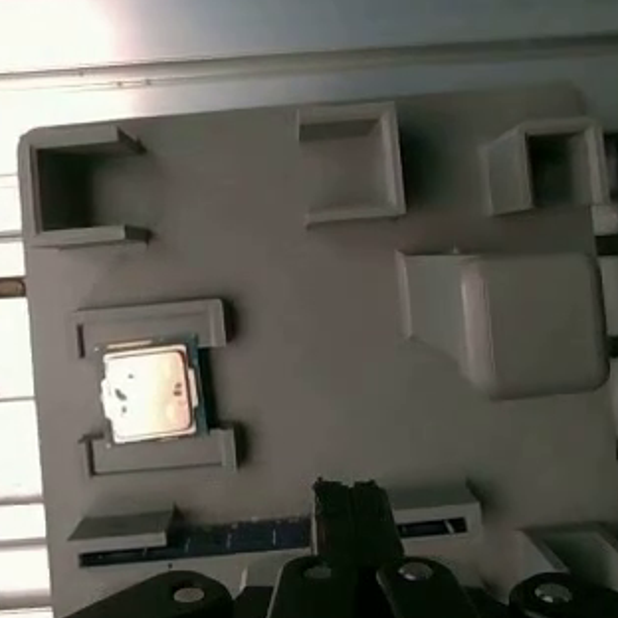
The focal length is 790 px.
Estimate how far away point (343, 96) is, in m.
0.308
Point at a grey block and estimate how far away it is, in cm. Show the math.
Position in the image: (212, 450)
Edges: (88, 454), (236, 449)
Apparent span = sqrt((236 - 88)**2 + (454 - 449)**2) = 148 px
Real span ~ 5.4 cm
Depth = focal length * real span / apparent span = 790 * 5.4 / 148 = 28.8 cm
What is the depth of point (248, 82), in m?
0.308
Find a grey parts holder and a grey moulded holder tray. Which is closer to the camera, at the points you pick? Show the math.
Grey parts holder: at (500, 313), depth ~ 15.9 cm
Grey moulded holder tray: at (64, 163), depth ~ 28.3 cm
Depths: 15.9 < 28.3
Answer: grey parts holder
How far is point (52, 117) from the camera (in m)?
0.307
